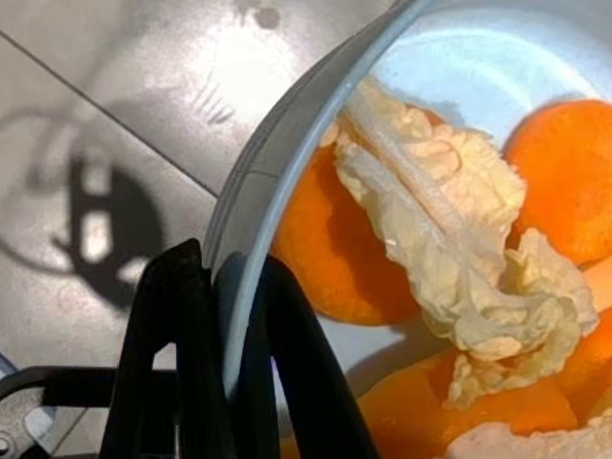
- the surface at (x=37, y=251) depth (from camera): 29.5 inches
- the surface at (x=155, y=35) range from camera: 29.6 inches
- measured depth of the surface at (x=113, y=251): 30.0 inches
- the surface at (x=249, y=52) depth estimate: 30.3 inches
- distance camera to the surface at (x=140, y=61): 29.6 inches
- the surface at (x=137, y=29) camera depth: 29.5 inches
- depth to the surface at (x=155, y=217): 30.2 inches
